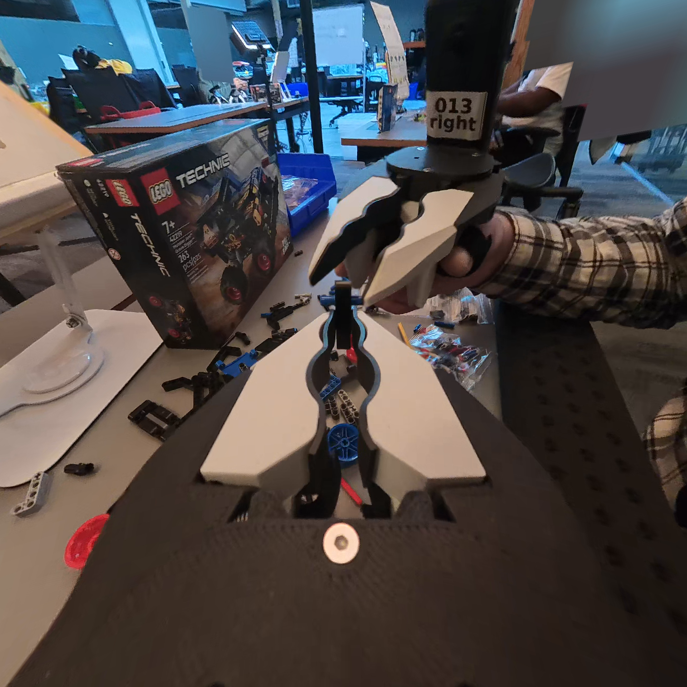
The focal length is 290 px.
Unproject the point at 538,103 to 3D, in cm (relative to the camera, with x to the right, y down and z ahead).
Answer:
(86.0, -105.6, 127.0)

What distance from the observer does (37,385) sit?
0.30 m

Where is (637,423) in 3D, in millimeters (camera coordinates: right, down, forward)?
(1033, 280, 1012)

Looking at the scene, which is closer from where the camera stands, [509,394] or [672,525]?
[672,525]

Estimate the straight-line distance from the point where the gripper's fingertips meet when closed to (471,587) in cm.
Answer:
12.1

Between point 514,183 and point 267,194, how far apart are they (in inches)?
15.72

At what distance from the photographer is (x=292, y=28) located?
2.68m

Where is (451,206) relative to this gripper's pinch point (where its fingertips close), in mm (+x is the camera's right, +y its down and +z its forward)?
(61, -62, 11)

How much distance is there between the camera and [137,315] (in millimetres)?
400

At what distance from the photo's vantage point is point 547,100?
125.8 centimetres

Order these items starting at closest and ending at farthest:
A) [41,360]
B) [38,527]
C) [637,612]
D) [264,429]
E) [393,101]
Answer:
[264,429], [637,612], [38,527], [41,360], [393,101]

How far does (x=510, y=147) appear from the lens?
156.2 centimetres

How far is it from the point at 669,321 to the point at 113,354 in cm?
62.3

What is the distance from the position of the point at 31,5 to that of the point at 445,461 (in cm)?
818.1

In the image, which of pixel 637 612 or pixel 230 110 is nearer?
pixel 637 612

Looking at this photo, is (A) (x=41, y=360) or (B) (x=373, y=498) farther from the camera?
(A) (x=41, y=360)

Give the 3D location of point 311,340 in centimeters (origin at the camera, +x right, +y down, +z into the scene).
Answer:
(-1.2, -0.1, 10.9)

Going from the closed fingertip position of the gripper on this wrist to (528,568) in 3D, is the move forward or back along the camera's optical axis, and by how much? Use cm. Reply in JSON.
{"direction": "back", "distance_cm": 10.6}

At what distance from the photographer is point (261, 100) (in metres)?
2.65

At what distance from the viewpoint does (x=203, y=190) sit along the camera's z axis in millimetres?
288

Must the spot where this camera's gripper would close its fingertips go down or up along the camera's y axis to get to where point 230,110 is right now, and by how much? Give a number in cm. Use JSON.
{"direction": "up", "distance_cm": 182.5}

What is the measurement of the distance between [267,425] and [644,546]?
0.810ft

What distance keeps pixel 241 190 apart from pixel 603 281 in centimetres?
40.0

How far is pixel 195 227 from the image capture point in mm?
285

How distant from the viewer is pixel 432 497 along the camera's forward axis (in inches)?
2.40

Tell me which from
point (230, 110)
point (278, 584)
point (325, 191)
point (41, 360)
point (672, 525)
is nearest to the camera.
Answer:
point (278, 584)

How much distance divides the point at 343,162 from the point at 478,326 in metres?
4.02
